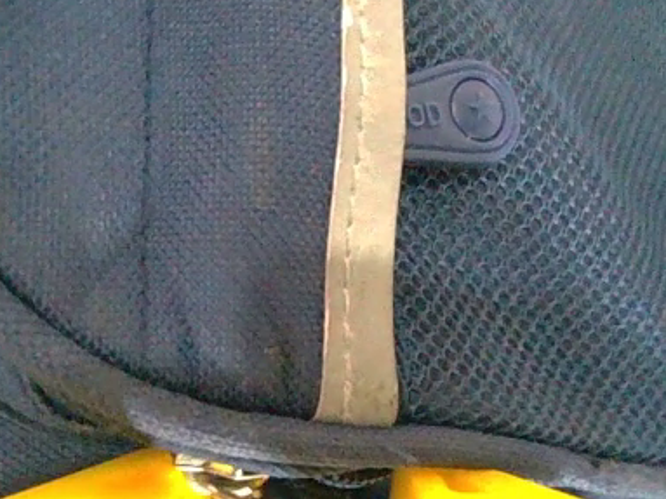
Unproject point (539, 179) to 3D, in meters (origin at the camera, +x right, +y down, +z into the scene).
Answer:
(0.029, -0.010, 0.098)

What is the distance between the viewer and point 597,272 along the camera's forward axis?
9.4 centimetres

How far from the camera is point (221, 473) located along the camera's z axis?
0.08m

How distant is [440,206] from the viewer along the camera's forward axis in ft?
0.31

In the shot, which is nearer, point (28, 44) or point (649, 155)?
point (28, 44)

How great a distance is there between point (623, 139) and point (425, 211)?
0.139ft

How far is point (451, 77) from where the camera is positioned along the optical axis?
9.7 cm

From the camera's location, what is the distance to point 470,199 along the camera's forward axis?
0.10m

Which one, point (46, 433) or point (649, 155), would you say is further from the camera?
point (649, 155)

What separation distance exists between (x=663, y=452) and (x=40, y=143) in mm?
92

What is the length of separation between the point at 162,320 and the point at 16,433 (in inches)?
1.04

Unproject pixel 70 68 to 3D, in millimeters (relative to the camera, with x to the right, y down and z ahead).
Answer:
(-35, -24, 89)

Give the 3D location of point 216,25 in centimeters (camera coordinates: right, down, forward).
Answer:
(-1.6, -3.1, 9.5)

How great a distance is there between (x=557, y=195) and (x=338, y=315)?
0.04 meters

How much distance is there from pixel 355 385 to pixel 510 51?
2.26 inches

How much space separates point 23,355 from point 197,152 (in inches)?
1.33

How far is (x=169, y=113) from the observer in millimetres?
92

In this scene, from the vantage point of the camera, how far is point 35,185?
84mm

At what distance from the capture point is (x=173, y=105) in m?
0.09

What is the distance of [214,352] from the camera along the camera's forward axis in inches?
3.32
